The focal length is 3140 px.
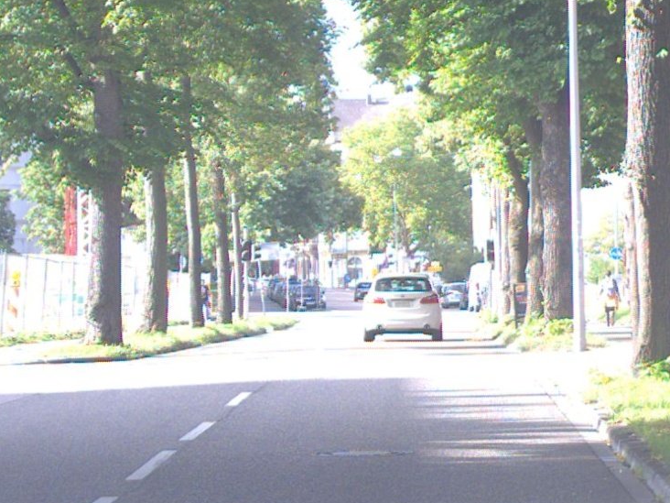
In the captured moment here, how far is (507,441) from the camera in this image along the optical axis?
25254mm

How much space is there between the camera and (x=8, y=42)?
190 feet

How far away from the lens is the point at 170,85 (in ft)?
199

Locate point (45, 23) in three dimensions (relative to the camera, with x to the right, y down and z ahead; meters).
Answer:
(-5.23, -4.08, 57.01)

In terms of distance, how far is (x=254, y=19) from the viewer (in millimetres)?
67993

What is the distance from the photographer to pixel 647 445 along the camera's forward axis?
945 inches

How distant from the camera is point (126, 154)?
5852 cm

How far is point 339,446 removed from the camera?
24.9 meters

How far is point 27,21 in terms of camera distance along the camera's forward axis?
187 ft

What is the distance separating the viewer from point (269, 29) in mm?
67215

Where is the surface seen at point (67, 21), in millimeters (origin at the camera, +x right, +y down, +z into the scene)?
(-4817, -4113, 56903)
